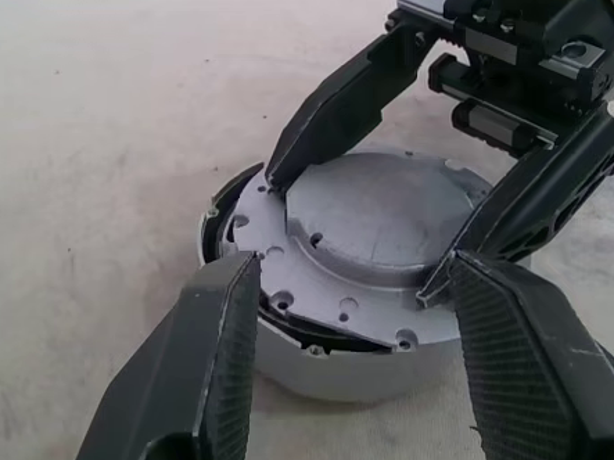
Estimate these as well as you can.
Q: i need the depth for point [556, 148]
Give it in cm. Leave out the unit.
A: 14.8
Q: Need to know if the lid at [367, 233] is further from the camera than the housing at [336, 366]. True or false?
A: true
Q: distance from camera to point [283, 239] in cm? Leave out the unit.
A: 16.4
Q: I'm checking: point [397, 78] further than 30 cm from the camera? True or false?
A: false
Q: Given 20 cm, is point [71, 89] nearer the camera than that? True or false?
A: false
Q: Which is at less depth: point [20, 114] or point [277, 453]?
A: point [277, 453]
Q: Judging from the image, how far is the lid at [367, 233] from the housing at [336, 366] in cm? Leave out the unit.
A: 4.1
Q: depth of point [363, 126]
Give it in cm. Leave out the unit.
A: 19.9
